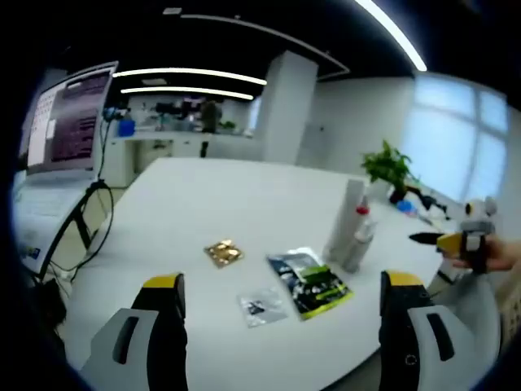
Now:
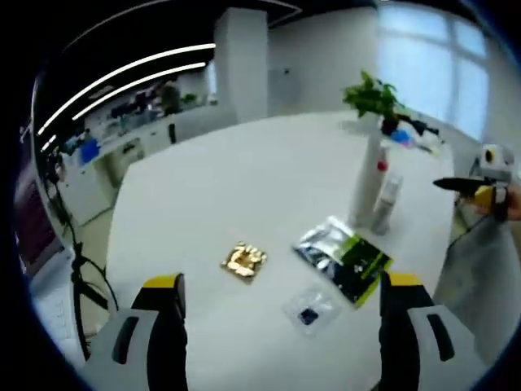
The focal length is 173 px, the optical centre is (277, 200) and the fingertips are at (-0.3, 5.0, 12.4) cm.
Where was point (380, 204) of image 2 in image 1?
[352, 242]
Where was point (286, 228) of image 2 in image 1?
[267, 243]
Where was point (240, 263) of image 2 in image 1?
[220, 252]
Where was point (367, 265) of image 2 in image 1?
[326, 289]
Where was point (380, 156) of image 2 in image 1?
[361, 202]
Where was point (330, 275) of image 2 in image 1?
[289, 286]
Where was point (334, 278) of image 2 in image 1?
[292, 290]
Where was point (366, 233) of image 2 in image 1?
[336, 267]
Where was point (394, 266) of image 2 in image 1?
[352, 300]
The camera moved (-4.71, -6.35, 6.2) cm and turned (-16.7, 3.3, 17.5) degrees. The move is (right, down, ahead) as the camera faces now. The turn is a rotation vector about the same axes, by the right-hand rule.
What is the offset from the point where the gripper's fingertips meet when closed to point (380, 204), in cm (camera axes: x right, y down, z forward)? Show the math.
In image 1: (352, 242)
Lens distortion: too large to triangulate
Depth by eye ≈ 26.6 cm
Right of the camera ≈ 18.2 cm
Down from the camera ≈ 0.7 cm
From the fingertips = (right, down, depth) − fingertips = (18.2, 0.7, 26.6) − (-0.3, 5.0, 12.4) = (18.5, -4.3, 14.2) cm
If I closed now, would that point be between the fingertips? no
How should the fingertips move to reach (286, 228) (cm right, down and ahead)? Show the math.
In image 1: (267, 243)
Lens distortion: small
Without the rotation = (267, 243) rotated by (16.7, -3.3, -17.5) degrees = (263, 195)
Disparity in y = 195 − 228 = -33 px
Pixels from centre = 195 − 200 = -5 px
Depth = (focal length × move down − pixels from centre × move ahead) ÷ disparity = (173 × (-6.35) − (-5) × 6.2) ÷ (-33) = (-1098.55 − (-31)) ÷ (-33) = -1067.55 ÷ (-33) = 32.4 cm
Right of the camera = (x − centre x) × depth ÷ focal length = (286 − 277) × 32.4 ÷ 173 = 1.7 cm
Down from the camera = (y − centre y) × depth ÷ focal length = (228 − 200) × 32.4 ÷ 173 = 5.2 cm
From the fingertips = (right, down, depth) − fingertips = (1.7, 5.2, 32.4) − (-0.3, 5.0, 12.4) = (2.0, 0.2, 20.0) cm
If I closed now, would that point be between the fingertips? no
